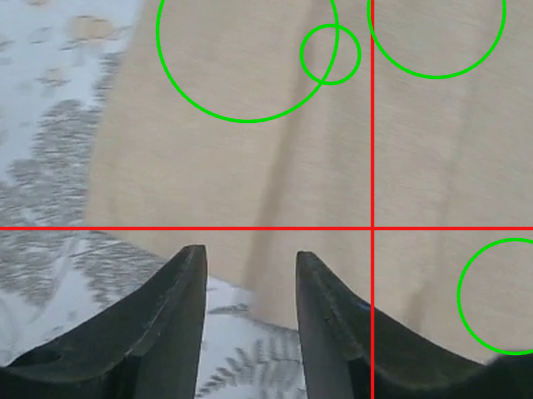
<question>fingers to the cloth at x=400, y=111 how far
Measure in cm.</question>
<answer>That's about 13.7 cm.</answer>
